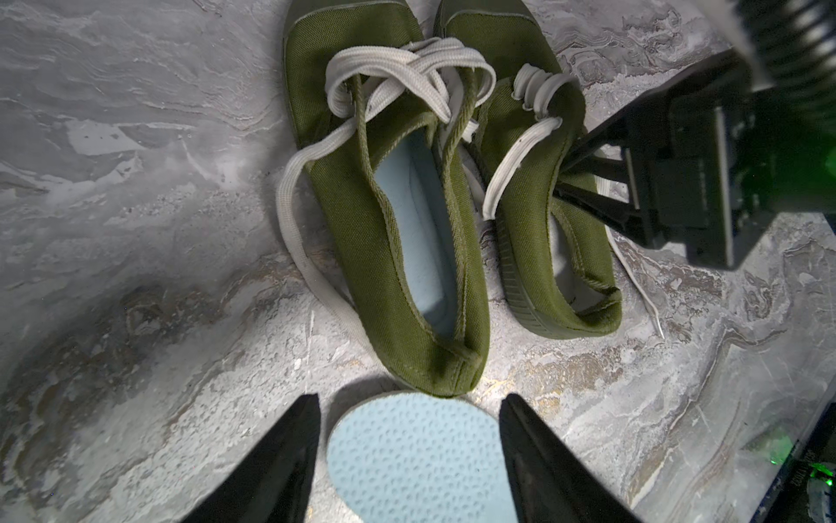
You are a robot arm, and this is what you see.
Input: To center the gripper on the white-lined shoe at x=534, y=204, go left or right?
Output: right
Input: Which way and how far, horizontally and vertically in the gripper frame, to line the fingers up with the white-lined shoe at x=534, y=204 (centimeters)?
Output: right 7.4, then up 3.0
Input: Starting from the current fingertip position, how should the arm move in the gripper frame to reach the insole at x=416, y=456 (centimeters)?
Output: right 0.3, then down 11.0, then forward 5.0
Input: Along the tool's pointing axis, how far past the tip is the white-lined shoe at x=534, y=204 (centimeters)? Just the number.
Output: 10.7
